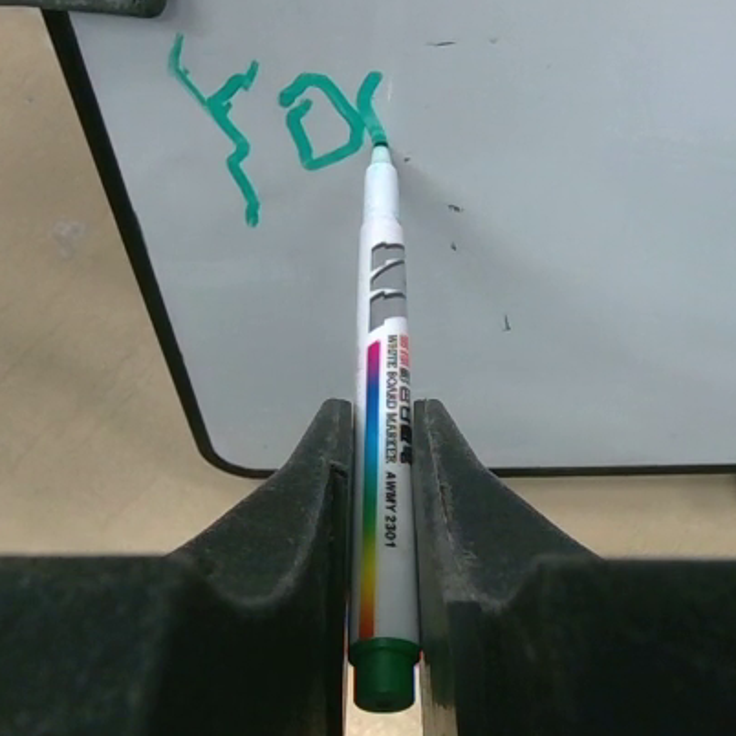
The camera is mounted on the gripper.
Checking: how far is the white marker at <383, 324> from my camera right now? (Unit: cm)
15.4 cm.
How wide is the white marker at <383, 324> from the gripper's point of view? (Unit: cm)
1.0 cm.
